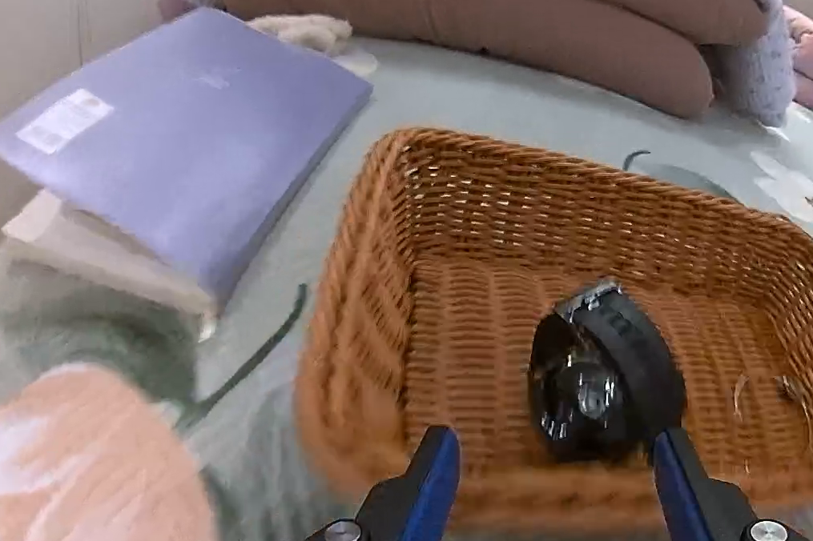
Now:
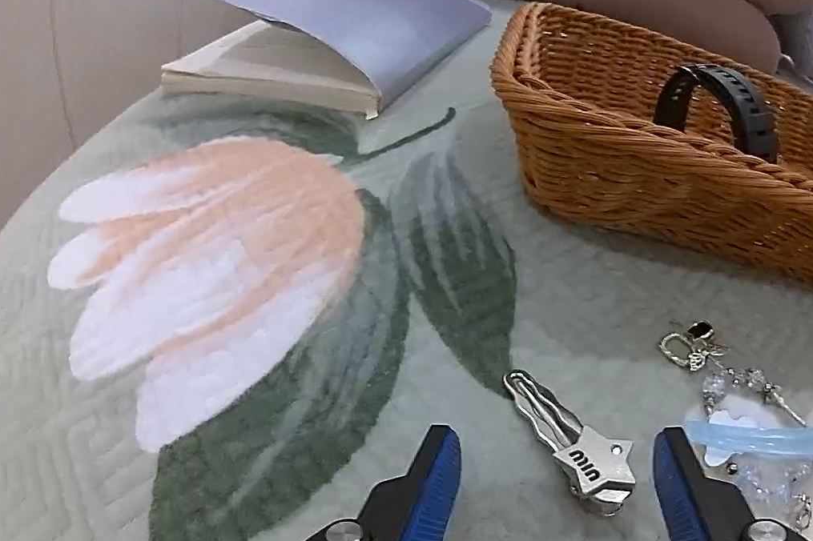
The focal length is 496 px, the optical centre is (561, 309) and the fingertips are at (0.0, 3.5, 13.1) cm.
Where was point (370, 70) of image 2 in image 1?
[194, 264]
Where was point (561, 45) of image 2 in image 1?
[431, 185]
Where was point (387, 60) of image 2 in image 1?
[218, 235]
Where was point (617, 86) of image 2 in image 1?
[503, 228]
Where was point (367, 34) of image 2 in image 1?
[193, 200]
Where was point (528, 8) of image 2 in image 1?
[388, 137]
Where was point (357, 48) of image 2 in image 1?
[180, 231]
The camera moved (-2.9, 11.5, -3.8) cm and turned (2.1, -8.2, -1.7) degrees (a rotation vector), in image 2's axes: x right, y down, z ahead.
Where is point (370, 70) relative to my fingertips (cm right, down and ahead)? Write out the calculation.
In image 1: (194, 264)
Lens distortion: too large to triangulate
Depth by eye ≈ 23.7 cm
Right of the camera ≈ -10.6 cm
Down from the camera ≈ -13.2 cm
Offset = (right, down, depth) − fingertips = (-10.6, -13.2, 23.7) − (0.0, 3.5, 13.1) = (-10.6, -16.7, 10.6) cm
Between the fingers? no
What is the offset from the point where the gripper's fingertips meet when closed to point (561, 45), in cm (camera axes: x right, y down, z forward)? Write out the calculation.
In image 1: (431, 185)
Lens distortion: too large to triangulate
Depth by eye ≈ 28.8 cm
Right of the camera ≈ 0.0 cm
Down from the camera ≈ -17.1 cm
Offset = (right, down, depth) − fingertips = (0.0, -17.1, 28.8) − (0.0, 3.5, 13.1) = (0.0, -20.6, 15.7) cm
Between the fingers? no
